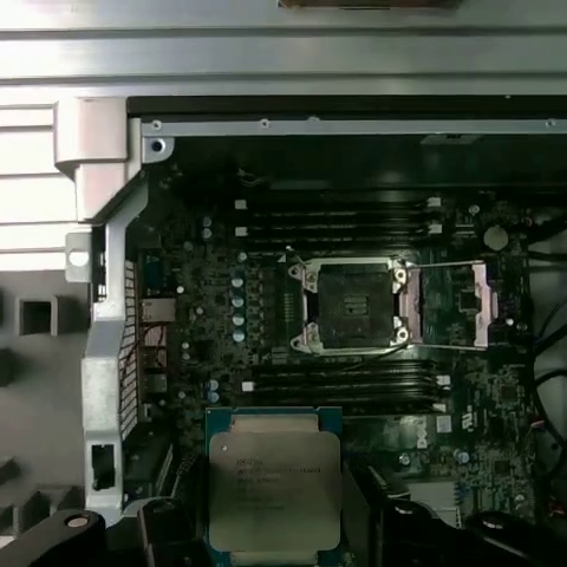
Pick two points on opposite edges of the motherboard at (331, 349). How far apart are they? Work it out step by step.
True span ≈ 30.6 cm
Edge pixels: (143, 337), (530, 362)
Span in the image = √((530 − 143)² + (362 − 337)²) = 388 px
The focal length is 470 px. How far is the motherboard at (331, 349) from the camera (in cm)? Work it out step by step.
Distance from the camera = focal length × true span / span in the image = 470 × 30.6 / 388 = 37.1 cm
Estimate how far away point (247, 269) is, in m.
0.367
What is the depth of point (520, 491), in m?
0.370
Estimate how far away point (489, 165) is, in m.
0.314
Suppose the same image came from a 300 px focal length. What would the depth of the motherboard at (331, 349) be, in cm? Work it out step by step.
Distance from the camera = focal length × true span / span in the image = 300 × 30.6 / 388 = 23.7 cm
